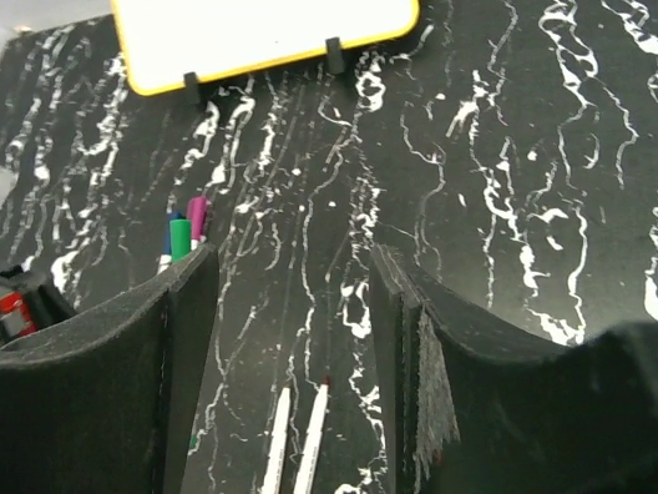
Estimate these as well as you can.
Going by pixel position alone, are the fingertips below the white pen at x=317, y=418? No.
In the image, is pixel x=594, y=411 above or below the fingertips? Pixel x=594, y=411 appears below the fingertips in the image.
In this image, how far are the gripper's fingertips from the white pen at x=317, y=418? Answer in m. I'd put it at 0.221 meters.
